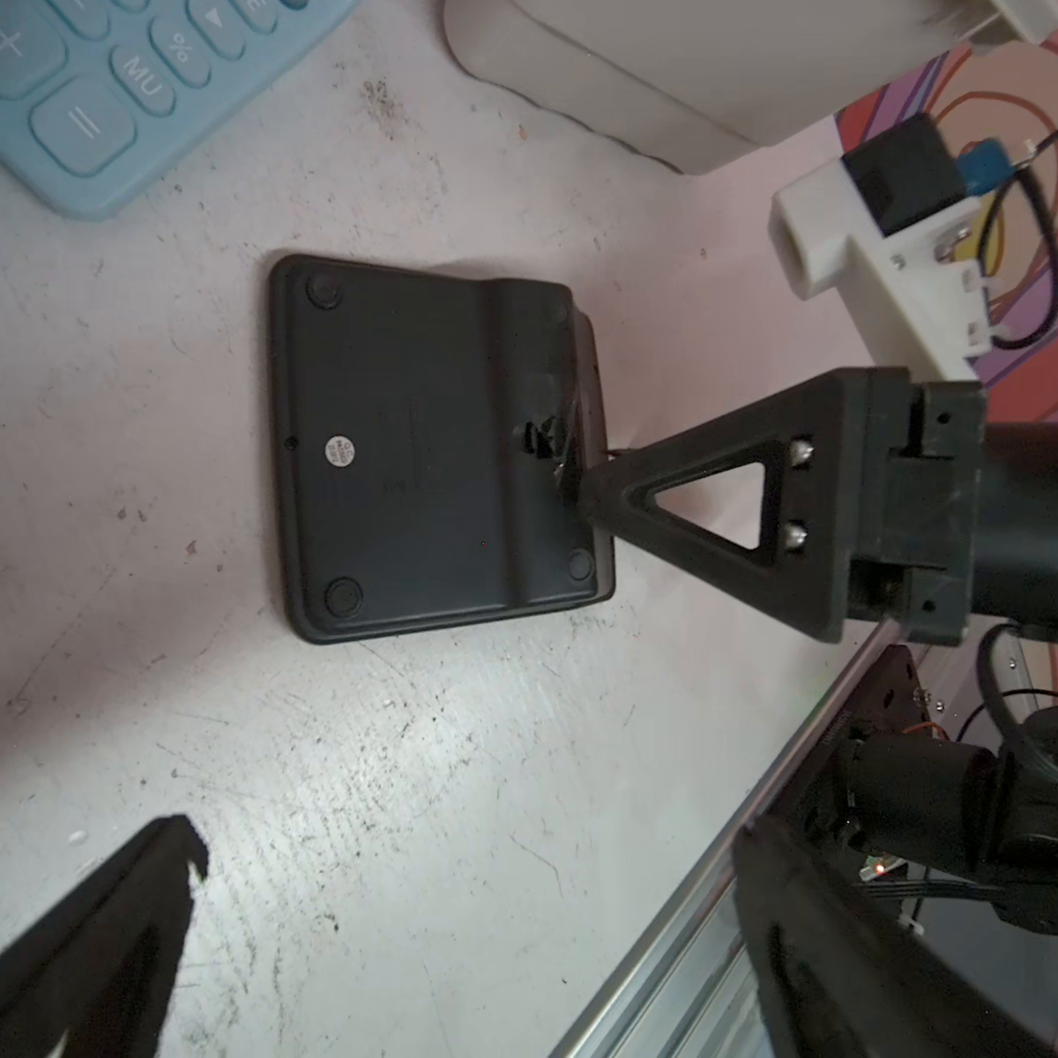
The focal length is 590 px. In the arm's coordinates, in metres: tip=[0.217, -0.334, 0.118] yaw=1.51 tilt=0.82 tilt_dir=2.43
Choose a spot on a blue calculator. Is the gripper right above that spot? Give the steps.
Blue calculator: pixel (107, 82)
Where the gripper would land: (273, 741)
Error right in the image ≈ -0.058 m
Error up in the image ≈ 0.170 m
Image right, in the arm's axes = (cos(yaw), sin(yaw)) = (cos(1.51), sin(1.51)) = (0.061, 0.998)
Image up, in the arm's axes = (-sin(yaw), cos(yaw)) = (-0.998, 0.061)
Move = error right × image right + error up × image up = -0.058 × (0.061, 0.998) + 0.170 × (-0.998, 0.061) = (-0.173, -0.048) m
Goal = tip + move = (0.217, -0.334) + (-0.173, -0.048) = (0.044, -0.382) m
Distance to move = √((-0.173)² + (-0.048)²) = 0.180 m
Lined up (within 0.02 m)? 0.180 ≥ 0.02, so no
